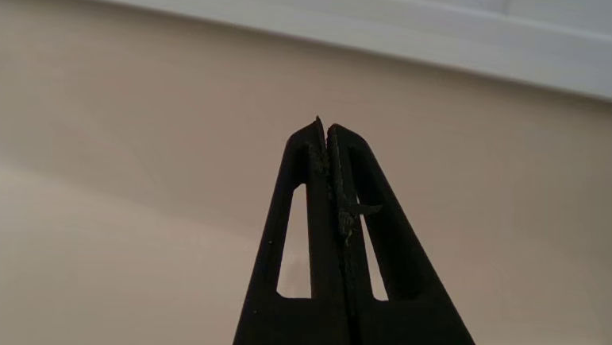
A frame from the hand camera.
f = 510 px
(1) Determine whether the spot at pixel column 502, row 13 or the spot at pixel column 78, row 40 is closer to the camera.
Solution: The spot at pixel column 502, row 13.
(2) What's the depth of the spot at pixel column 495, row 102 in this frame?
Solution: Approximately 22.4 centimetres.
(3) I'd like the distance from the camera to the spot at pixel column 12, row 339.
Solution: Approximately 19.2 centimetres.
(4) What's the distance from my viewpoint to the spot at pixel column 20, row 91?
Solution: Approximately 22.5 centimetres.
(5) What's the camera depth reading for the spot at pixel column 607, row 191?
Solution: Approximately 21.2 centimetres.
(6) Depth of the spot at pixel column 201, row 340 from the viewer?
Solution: Approximately 19.3 centimetres.
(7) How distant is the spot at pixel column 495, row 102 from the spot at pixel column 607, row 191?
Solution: Approximately 5.6 centimetres.
